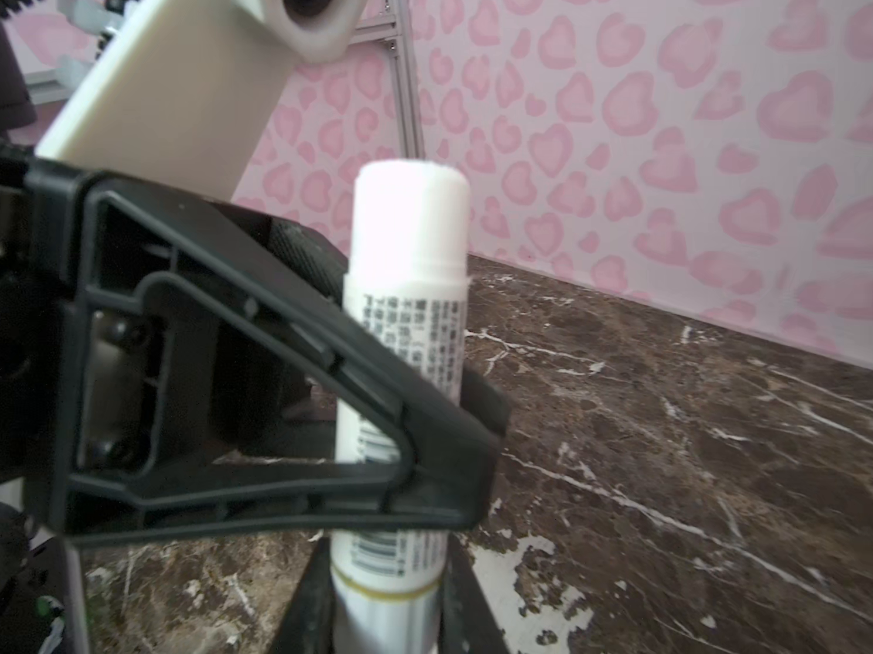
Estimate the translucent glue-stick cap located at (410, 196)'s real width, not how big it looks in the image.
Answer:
Somewhere near 2.2cm.
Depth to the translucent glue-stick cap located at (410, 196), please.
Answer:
Looks like 7.2cm.
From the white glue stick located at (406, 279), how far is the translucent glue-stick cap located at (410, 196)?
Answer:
Somewhere around 1.4cm.
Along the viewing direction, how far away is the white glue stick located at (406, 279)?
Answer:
Its depth is about 7.2cm.
